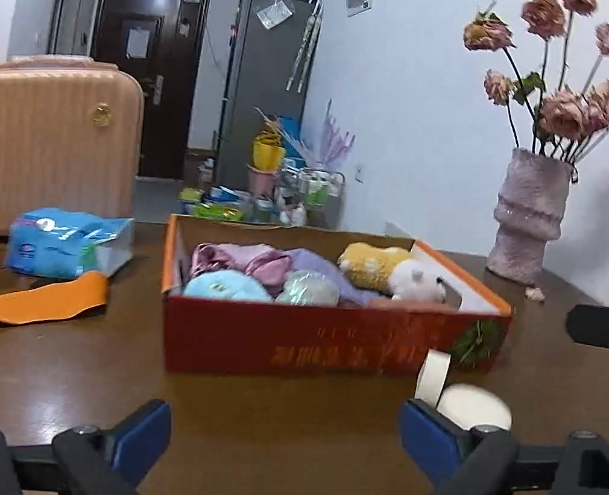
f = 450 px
Prompt: Which one is more distant from the lens: the round foam puck at (474, 405) or pixel (432, 61)?
a: the round foam puck at (474, 405) b: pixel (432, 61)
Response: b

Prompt: Where along the depth axis is the smaller foam block at (432, 372), counting from the camera?
a: 364 millimeters b: 104 millimeters c: 195 millimeters
Response: a

Prompt: Estimate, in the real 3D scene, the distance from the vase at (531, 218) to the smaller foam block at (432, 372).
a: 507 millimeters b: 1548 millimeters c: 886 millimeters d: 2707 millimeters
Response: a

Prompt: how about the orange strip at (0, 302), is it farther than 210 millimeters from the camera
a: No b: Yes
Response: b

Prompt: So how much further back is the blue wipes pack at (67, 242) than the red box at (325, 339), then?
a: 179 millimeters b: 90 millimeters
Response: b

Prompt: What's the additional depth of the vase at (531, 218) compared with the yellow-and-white plush at (397, 270)?
a: 204 millimeters b: 95 millimeters
Response: a

Prompt: How far is the yellow-and-white plush at (397, 270) from the round foam puck at (474, 405)?
a: 239 millimeters b: 123 millimeters
Response: a

